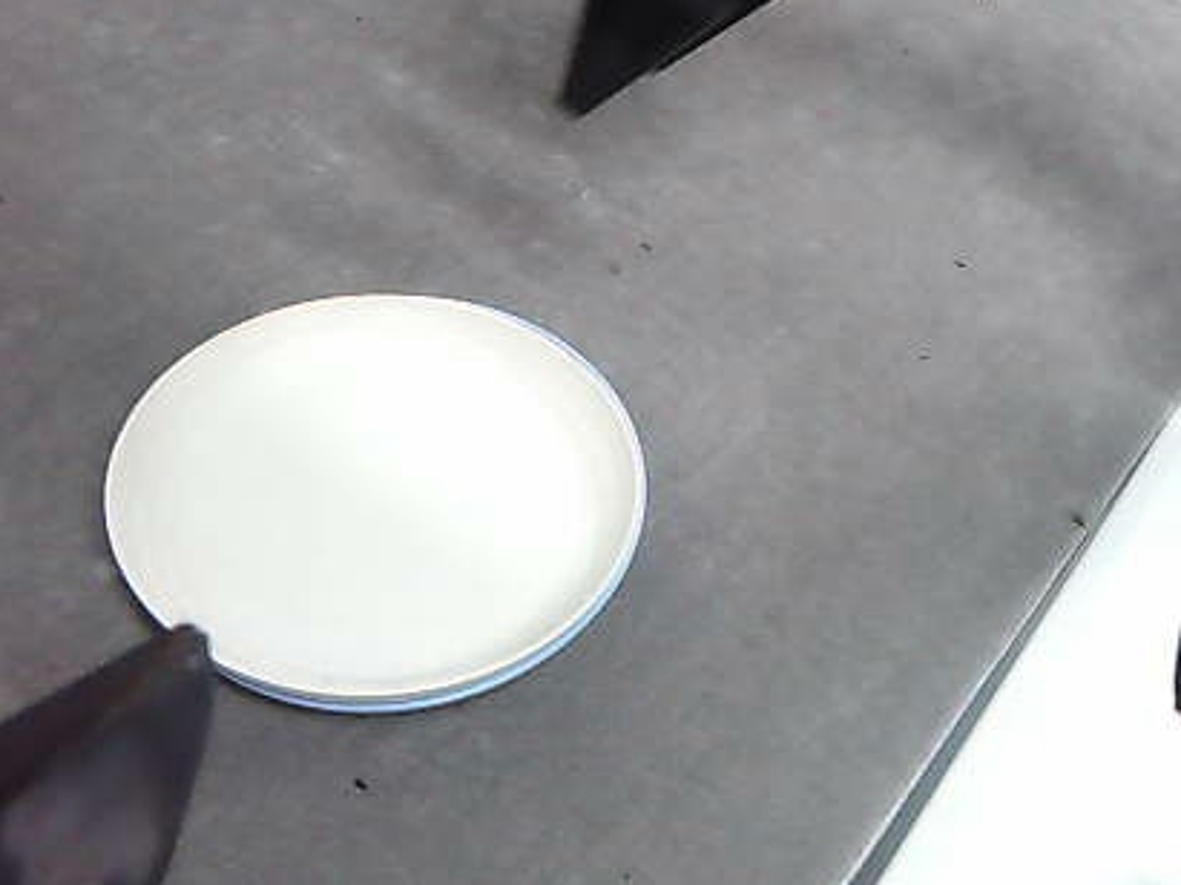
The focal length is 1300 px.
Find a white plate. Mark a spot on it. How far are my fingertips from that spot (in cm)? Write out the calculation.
Where the fingertips would meet: pixel (710, 653), depth ≈ 12.3 cm
White plate: pixel (380, 495), depth ≈ 54.3 cm
Ahead = object depth - fingertip depth = 54.3 - 12.3 = 42.0 cm
Right of the fingertips ≈ -13.4 cm
Down from the fingertips ≈ 3.5 cm
Distance = √(ahead² + right² + down²) = √(42.0² + (-13.4)² + 3.5²) = 44.2 cm
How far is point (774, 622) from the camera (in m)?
0.53
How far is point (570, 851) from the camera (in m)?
0.46
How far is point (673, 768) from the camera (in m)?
0.48
